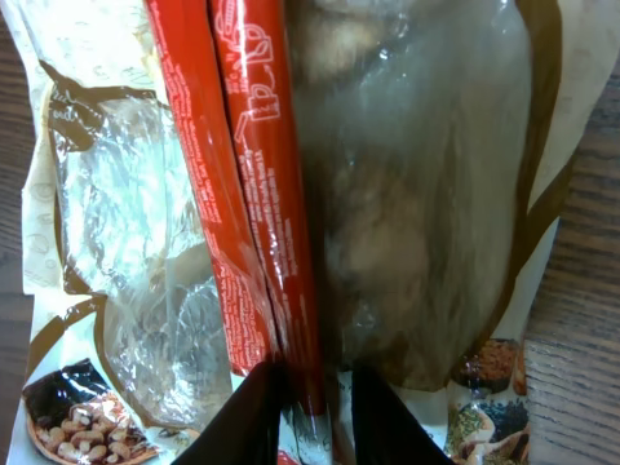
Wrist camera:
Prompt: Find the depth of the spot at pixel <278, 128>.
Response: 7.0 cm

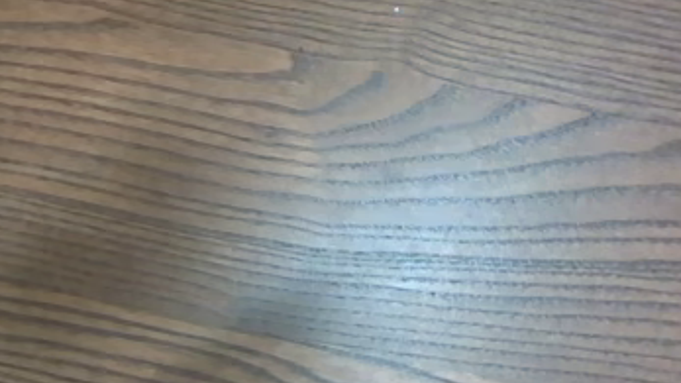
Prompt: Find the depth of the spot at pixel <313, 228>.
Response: 27.4 cm

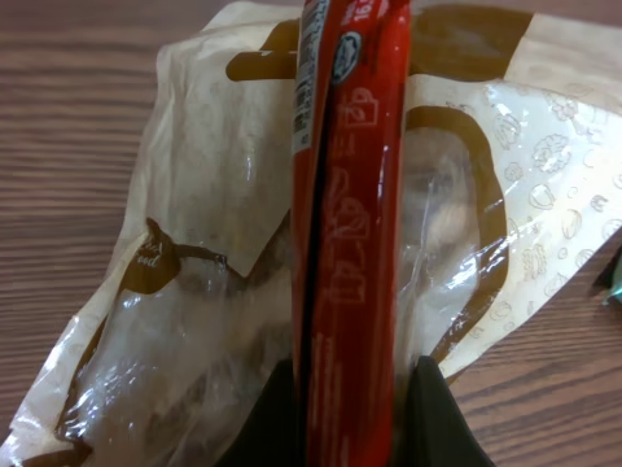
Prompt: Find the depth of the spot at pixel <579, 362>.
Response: 21.0 cm

